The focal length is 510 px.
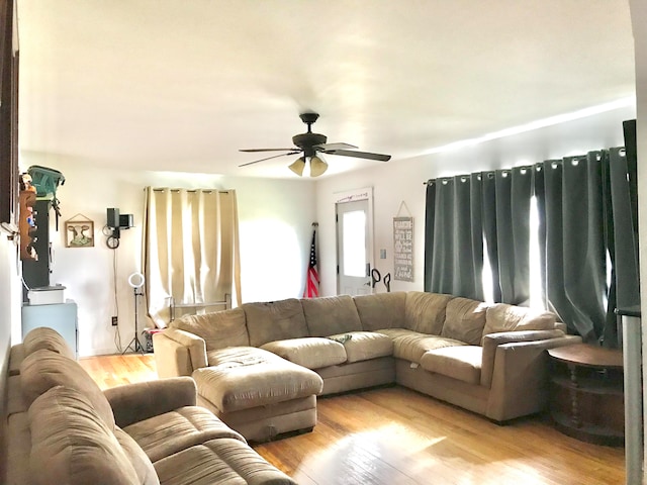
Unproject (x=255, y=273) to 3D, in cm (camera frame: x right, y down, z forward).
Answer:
(-101, 46, 759)

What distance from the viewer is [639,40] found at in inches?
74.6

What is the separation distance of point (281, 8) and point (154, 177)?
505 cm

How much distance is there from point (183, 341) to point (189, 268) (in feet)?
9.62

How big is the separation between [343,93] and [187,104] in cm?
111

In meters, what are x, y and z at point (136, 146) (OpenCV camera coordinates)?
(-1.86, -0.96, 5.10)

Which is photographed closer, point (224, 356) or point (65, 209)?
point (224, 356)

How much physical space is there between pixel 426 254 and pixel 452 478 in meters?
3.12

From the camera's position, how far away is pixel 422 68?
9.78 feet

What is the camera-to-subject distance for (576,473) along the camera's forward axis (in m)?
3.05

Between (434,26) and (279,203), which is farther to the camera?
(279,203)

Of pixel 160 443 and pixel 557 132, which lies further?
pixel 557 132

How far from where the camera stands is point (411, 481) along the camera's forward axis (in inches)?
117

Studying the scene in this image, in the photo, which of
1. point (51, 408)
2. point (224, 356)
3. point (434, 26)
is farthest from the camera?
point (224, 356)

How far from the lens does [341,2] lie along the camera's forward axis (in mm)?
2135

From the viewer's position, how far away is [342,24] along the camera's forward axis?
236cm

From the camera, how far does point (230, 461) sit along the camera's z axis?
7.13 ft

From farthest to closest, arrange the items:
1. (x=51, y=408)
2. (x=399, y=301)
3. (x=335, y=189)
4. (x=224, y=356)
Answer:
1. (x=335, y=189)
2. (x=399, y=301)
3. (x=224, y=356)
4. (x=51, y=408)

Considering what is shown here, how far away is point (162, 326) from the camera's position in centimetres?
658

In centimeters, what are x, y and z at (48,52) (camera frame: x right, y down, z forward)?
(-142, -98, 264)

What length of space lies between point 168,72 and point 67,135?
2226mm

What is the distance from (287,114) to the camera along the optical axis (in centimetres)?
400

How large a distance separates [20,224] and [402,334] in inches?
137
